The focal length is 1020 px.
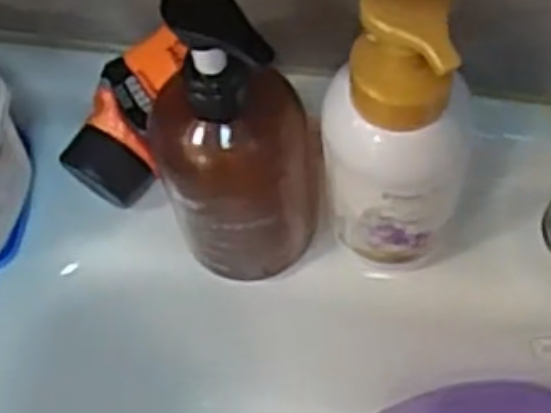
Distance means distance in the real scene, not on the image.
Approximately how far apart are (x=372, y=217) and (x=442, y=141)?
0.06 meters

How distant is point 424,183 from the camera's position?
47.4 centimetres

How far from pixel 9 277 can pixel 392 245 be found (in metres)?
0.22

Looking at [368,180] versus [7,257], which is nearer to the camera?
[368,180]

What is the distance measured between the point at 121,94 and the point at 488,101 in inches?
8.05

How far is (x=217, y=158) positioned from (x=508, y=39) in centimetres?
17.7

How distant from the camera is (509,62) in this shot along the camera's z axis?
0.55 meters

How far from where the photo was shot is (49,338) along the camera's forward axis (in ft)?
1.98

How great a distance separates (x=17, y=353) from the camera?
1.947 ft

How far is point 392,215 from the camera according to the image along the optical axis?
493 millimetres

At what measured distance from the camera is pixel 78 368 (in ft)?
2.02

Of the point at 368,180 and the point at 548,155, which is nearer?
the point at 368,180

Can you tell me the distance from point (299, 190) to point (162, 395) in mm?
192

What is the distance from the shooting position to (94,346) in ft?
2.04

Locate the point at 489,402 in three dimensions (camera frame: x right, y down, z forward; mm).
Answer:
(136, 124, 634)

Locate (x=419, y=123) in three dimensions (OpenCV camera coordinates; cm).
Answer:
(6.5, -3.8, 45.6)

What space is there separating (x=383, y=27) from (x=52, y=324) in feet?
0.98

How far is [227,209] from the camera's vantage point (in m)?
0.50

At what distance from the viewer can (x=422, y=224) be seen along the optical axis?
527mm

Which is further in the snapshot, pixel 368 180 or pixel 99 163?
pixel 99 163

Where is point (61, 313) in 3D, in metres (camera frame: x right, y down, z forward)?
(-0.124, 0.062, 0.607)
